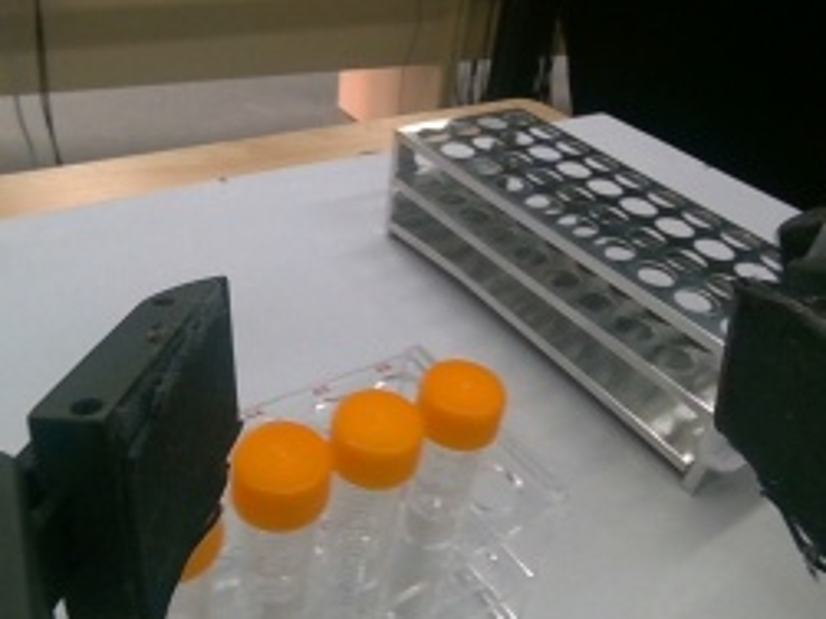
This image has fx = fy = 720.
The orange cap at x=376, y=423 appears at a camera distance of 15 centimetres.
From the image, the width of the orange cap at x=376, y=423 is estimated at 2 centimetres.
